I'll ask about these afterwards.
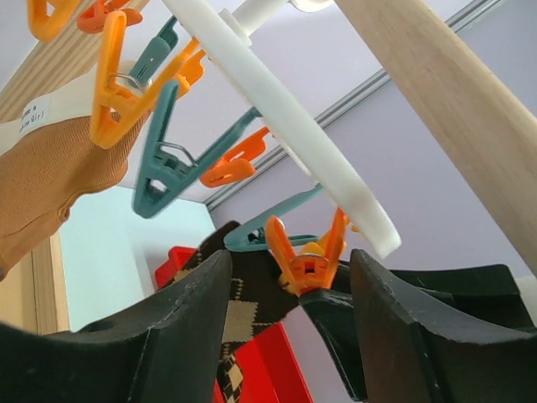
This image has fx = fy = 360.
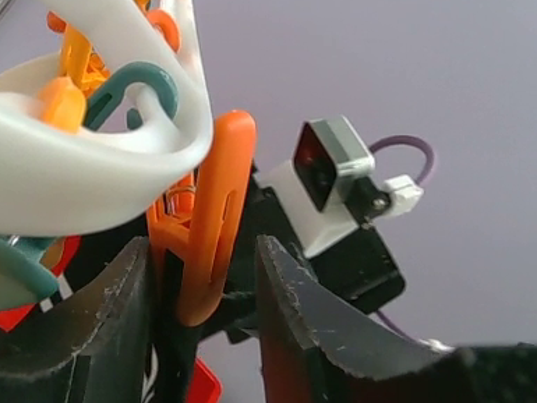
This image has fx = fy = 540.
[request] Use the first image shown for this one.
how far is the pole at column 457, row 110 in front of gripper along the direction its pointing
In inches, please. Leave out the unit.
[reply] 0.7
